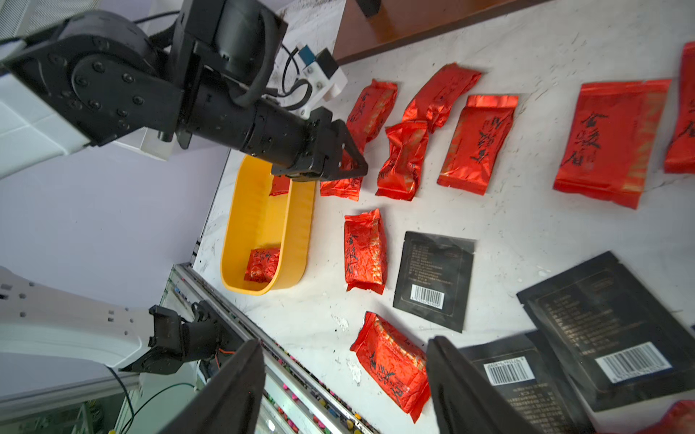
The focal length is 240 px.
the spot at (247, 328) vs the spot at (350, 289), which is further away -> spot at (247, 328)
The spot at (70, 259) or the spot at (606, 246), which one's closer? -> spot at (606, 246)
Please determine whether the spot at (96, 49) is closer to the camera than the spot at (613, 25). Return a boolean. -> True
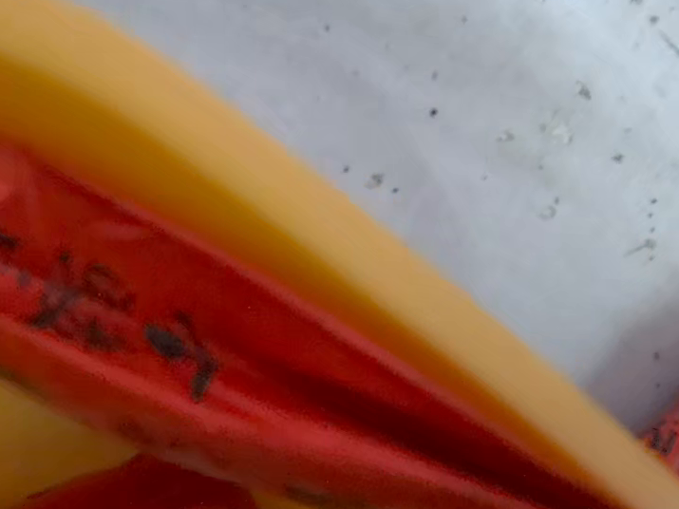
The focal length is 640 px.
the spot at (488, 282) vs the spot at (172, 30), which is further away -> spot at (488, 282)
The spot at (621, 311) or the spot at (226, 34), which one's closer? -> spot at (226, 34)
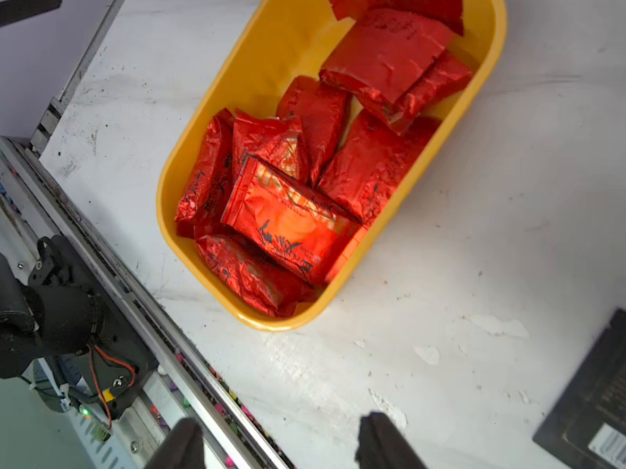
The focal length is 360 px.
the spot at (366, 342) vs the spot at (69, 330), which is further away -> spot at (69, 330)
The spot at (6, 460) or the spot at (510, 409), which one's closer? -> spot at (510, 409)
